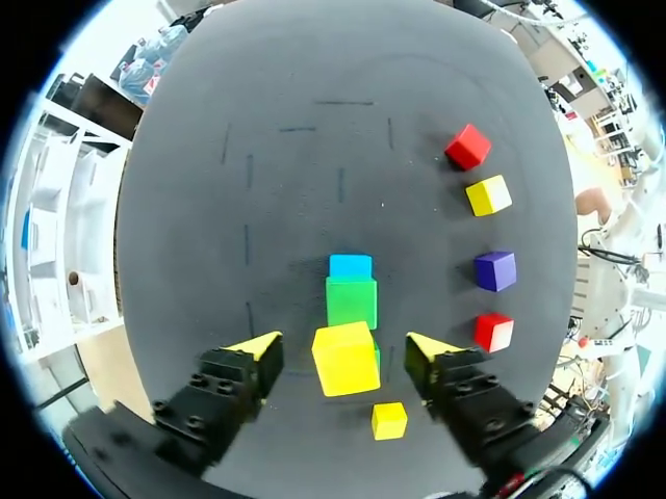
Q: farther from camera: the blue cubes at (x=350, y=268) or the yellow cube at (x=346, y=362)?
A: The blue cubes.
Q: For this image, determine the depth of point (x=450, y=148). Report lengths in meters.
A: 0.173 m.
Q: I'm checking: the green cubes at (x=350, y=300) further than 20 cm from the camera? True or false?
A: False.
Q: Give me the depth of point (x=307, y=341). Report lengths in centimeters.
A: 18.6 cm.
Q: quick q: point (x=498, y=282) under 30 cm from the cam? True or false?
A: True.
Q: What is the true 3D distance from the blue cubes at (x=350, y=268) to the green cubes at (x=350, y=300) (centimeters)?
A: 3.3 cm.
